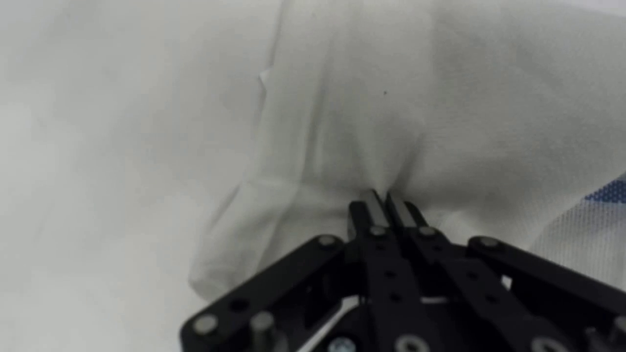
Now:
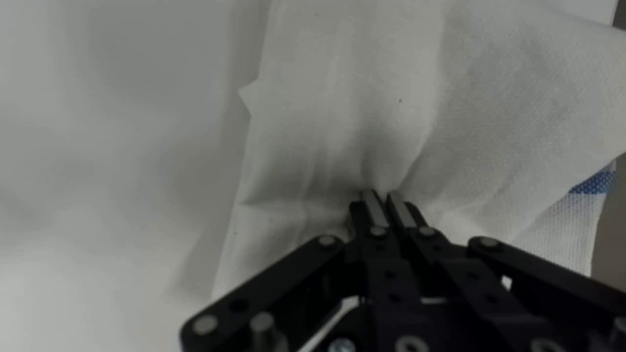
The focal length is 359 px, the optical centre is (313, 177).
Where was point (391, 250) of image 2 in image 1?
on the gripper
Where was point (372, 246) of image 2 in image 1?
on the gripper
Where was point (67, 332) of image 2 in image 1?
out of view
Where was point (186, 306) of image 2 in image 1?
out of view
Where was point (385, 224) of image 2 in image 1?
on the gripper
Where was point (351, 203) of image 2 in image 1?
moved
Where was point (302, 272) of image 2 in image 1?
on the gripper
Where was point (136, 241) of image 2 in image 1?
out of view
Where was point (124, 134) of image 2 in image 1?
out of view
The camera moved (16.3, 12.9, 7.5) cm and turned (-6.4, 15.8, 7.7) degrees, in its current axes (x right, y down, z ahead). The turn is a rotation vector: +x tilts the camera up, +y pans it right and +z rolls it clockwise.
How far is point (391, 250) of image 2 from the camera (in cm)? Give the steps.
Match in image 1: it moves with the camera, so can't triangulate
Depth ≈ 11.8 cm
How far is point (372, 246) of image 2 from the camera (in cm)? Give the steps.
Match in image 1: it moves with the camera, so can't triangulate
Depth ≈ 12.1 cm
